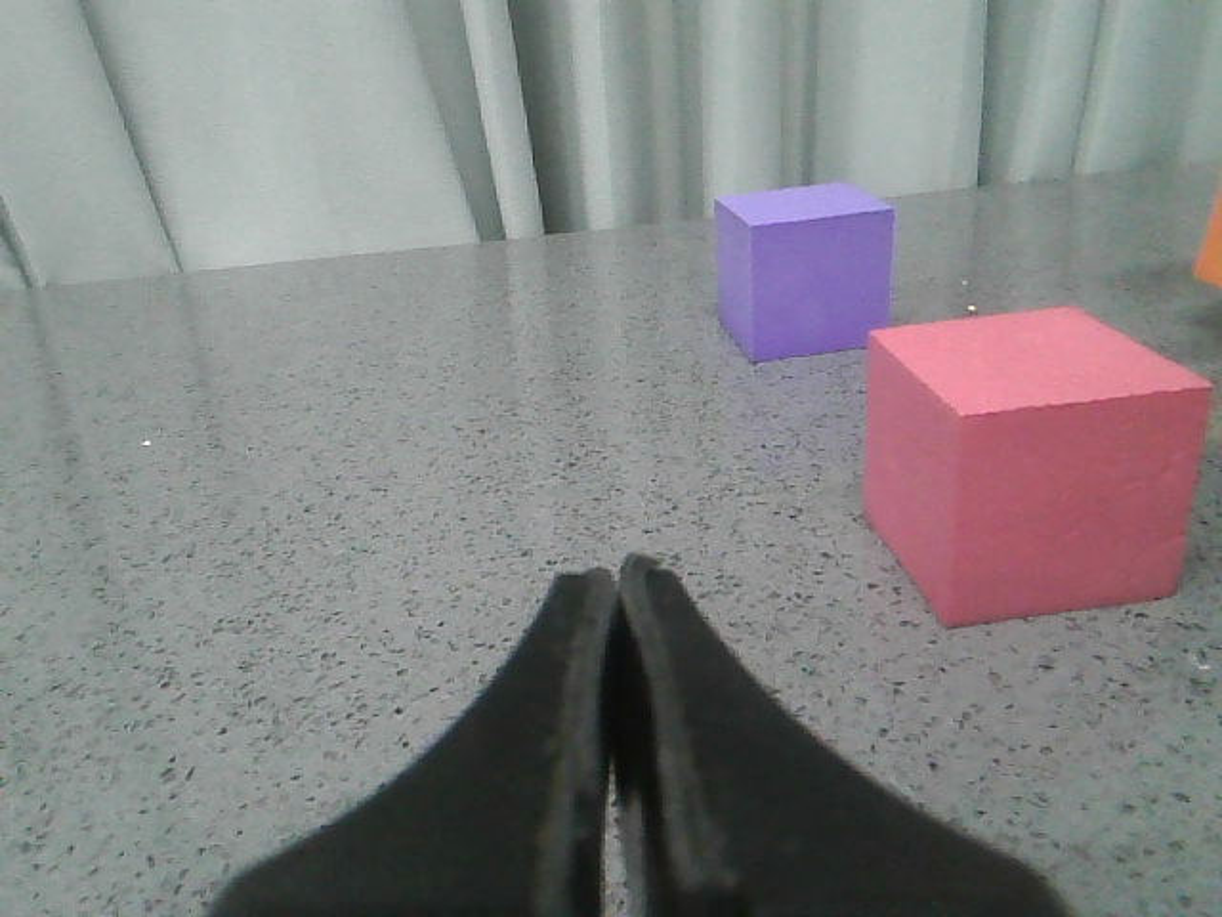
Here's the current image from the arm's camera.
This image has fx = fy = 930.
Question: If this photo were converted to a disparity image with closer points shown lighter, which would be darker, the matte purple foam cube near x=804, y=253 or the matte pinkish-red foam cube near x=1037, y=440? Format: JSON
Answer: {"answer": "the matte purple foam cube"}

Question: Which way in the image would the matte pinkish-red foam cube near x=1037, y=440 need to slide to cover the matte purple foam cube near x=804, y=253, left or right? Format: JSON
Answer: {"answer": "left"}

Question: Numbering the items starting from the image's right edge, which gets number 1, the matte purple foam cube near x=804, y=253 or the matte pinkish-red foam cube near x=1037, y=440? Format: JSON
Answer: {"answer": "the matte pinkish-red foam cube"}

